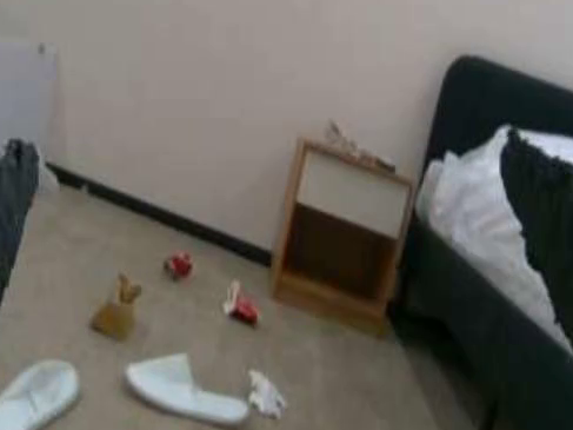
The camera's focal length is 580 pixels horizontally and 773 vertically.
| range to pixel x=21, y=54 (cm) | 200.3 |
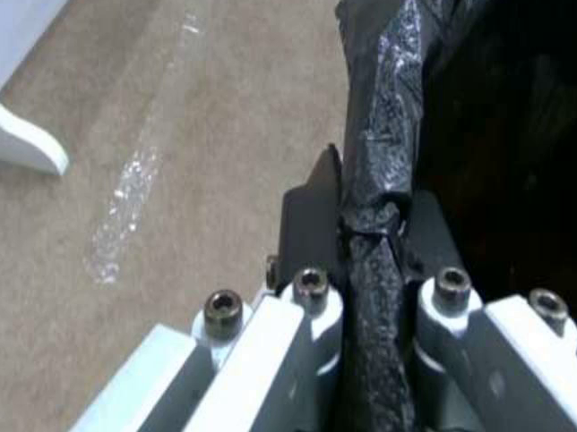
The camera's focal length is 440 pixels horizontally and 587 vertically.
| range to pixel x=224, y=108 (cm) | 78.7 |
